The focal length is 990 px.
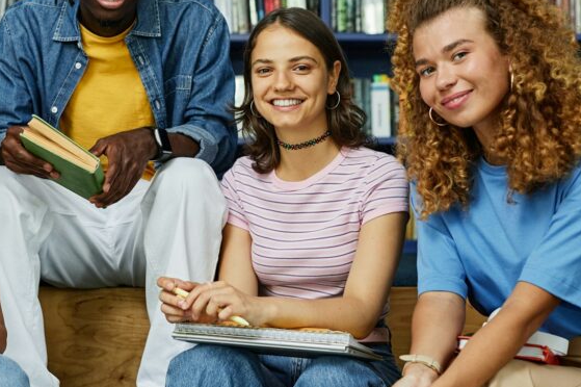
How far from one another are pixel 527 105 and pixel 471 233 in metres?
0.22

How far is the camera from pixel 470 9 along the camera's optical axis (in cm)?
151

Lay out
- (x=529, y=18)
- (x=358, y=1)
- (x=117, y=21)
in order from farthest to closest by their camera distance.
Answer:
(x=358, y=1), (x=117, y=21), (x=529, y=18)

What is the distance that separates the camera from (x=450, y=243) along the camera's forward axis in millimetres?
1607

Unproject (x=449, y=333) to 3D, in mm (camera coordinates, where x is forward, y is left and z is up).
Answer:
(1544, -241, -213)

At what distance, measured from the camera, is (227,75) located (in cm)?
218

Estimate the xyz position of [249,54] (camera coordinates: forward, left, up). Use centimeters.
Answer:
(185, 8, 26)

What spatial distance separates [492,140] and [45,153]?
0.74 metres

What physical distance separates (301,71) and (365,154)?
0.63ft

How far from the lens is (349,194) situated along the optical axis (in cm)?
176

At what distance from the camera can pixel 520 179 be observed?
1503mm

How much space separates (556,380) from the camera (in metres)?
1.43

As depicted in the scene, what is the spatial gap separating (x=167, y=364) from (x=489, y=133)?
0.68 meters

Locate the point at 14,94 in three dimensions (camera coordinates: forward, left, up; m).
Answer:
(2.07, 0.59, 0.21)

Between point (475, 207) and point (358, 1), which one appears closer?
point (475, 207)

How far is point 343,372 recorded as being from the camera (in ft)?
4.98

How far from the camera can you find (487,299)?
162cm

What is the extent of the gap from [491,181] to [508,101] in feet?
0.44

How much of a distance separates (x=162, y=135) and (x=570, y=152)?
0.80 meters

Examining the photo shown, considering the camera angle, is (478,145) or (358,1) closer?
(478,145)

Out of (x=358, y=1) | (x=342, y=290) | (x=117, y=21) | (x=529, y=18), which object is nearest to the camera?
(x=529, y=18)

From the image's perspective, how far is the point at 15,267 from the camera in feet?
5.85
